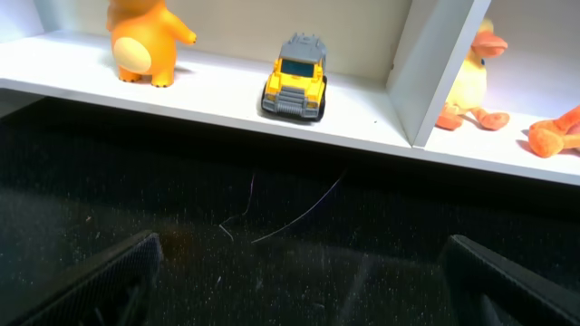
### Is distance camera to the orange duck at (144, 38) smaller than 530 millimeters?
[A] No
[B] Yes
B

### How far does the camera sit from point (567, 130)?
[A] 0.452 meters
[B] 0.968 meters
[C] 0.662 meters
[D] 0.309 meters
D

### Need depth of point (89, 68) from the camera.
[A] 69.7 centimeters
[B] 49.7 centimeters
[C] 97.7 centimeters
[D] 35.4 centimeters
D

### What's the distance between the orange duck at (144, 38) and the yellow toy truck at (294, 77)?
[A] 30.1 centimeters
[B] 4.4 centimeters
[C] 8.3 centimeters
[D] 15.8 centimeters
D

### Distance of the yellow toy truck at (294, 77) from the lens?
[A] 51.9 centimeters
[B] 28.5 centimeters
B

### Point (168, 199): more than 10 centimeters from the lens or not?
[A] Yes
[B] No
A

